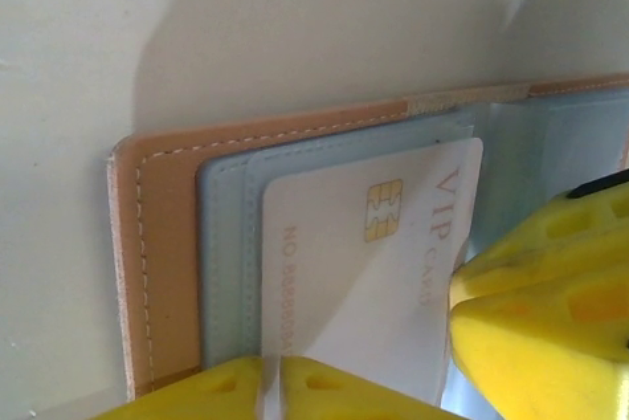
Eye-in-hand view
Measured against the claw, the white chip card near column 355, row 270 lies right.
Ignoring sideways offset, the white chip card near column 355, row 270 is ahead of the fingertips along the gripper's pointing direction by 1.4 centimeters.
